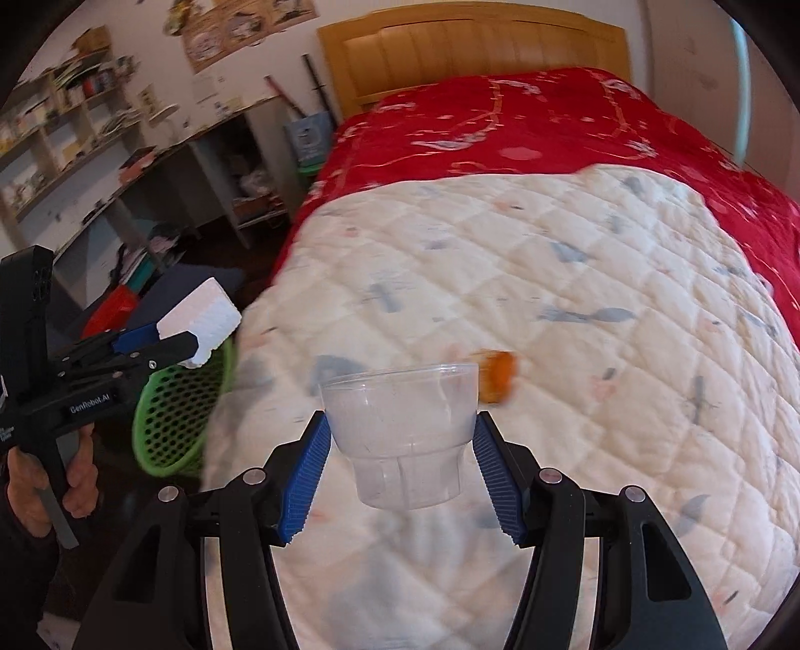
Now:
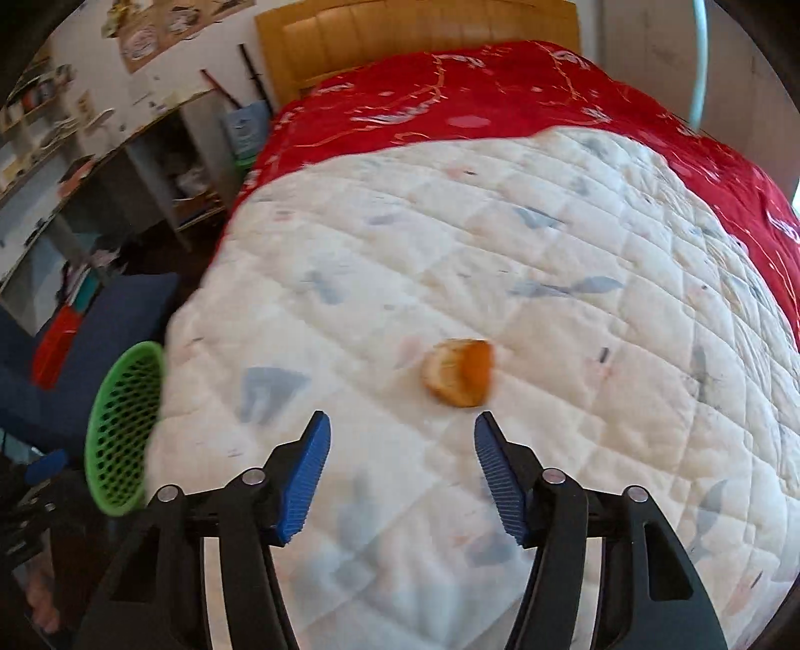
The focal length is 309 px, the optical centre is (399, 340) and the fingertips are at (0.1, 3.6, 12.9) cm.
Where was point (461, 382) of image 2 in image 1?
[490, 383]
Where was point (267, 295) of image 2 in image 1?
[336, 299]
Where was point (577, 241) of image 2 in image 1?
[602, 275]
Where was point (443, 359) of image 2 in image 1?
[478, 364]
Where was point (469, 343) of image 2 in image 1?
[498, 353]
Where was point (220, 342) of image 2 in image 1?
[293, 333]
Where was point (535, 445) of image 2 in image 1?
[538, 443]
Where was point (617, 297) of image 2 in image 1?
[629, 327]
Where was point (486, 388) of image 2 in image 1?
[508, 390]
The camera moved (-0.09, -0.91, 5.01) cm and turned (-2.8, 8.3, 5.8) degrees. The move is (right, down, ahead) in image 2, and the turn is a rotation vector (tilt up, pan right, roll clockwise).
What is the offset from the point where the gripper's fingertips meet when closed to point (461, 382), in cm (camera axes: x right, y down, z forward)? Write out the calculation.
Match in image 1: (490, 383)
Lens distortion: small
Without the rotation = (490, 383) rotated by (2.8, -8.3, -5.8) degrees = (446, 360)
Parallax in y = 360 - 382 = -22 px
Pixels from centre = 360 - 340 = 20 px
Depth = (focal length * move down - pixels from centre * move ahead) / parallax = (309 * (-0.91) - 20 * 5.01) / (-22) = (-281.19 - 100.2) / (-22) = -381.39 / (-22) = 17.3 cm
Right of the camera = (x - centre x) * depth / focal length = (461 - 399) * 17.3 / 309 = 3.5 cm
Down from the camera = (y - centre y) * depth / focal length = (382 - 340) * 17.3 / 309 = 2.4 cm
From the fingertips = (right, down, depth) - fingertips = (3.5, 2.4, 17.3) - (0.1, 3.6, 12.9) = (3.4, -1.2, 4.4) cm
If I closed now, would that point be between the fingertips? no
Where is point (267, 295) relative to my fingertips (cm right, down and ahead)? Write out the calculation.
Match in image 1: (336, 299)
Lens distortion: too large to triangulate
Estimated depth ≈ 22.8 cm
Right of the camera ≈ -10.4 cm
Down from the camera ≈ -3.6 cm
From the fingertips = (right, down, depth) - fingertips = (-10.4, -3.6, 22.8) - (0.1, 3.6, 12.9) = (-10.5, -7.2, 9.9) cm
If I closed now, would that point be between the fingertips? no
